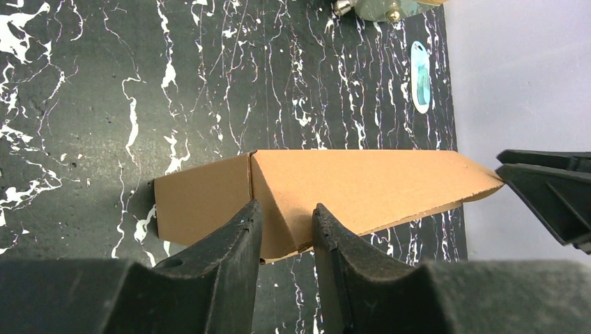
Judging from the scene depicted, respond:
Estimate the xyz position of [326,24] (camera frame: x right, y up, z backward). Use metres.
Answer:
(0.059, 0.237, -0.488)

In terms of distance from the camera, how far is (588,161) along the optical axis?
0.268 m

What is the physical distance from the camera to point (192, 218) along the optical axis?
0.230 metres

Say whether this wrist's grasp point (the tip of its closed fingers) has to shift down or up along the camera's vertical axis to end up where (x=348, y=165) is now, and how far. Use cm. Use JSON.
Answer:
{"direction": "up", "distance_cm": 2.0}

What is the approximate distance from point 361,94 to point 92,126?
0.410m

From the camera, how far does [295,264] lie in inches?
15.89

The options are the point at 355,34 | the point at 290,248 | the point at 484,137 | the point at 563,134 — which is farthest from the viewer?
the point at 484,137

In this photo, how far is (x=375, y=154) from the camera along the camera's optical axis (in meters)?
0.230

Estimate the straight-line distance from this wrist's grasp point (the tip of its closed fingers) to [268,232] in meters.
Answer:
0.016

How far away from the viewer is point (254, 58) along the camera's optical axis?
1.281 feet

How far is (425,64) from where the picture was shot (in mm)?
687

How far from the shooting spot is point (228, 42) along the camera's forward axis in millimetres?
369

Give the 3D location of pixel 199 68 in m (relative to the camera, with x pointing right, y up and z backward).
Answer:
(-0.103, 0.115, -0.342)

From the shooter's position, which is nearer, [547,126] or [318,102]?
[318,102]

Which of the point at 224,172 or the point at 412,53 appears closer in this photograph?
the point at 224,172

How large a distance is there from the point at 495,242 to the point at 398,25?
568 millimetres

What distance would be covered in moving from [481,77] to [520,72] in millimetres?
82

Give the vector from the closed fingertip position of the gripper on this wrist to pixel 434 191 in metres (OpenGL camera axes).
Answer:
(0.111, 0.001, -0.076)

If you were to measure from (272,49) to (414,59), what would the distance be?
398 mm

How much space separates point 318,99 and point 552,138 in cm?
57.0

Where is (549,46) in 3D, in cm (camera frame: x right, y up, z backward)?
(57.5, 27.4, -65.9)

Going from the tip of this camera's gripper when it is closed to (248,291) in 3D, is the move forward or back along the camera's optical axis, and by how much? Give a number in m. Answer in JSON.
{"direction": "back", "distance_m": 0.047}

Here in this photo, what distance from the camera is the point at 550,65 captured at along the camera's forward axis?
0.656 m

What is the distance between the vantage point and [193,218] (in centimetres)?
22.7

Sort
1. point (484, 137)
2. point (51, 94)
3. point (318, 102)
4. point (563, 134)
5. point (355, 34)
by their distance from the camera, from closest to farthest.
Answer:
1. point (51, 94)
2. point (318, 102)
3. point (355, 34)
4. point (563, 134)
5. point (484, 137)

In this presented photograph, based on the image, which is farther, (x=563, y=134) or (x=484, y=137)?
(x=484, y=137)

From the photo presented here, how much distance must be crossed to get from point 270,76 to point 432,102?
465 mm
